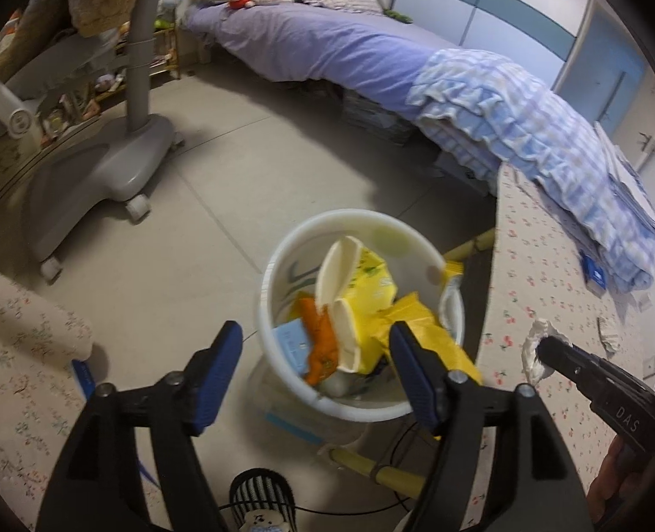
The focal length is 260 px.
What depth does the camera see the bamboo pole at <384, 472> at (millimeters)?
255 mm

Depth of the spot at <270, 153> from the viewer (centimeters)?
71.7 cm

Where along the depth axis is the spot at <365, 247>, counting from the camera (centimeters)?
25.2 cm

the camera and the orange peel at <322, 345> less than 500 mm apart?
Yes

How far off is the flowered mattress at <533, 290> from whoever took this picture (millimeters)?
244 mm

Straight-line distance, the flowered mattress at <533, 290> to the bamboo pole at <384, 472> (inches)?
11.6 in

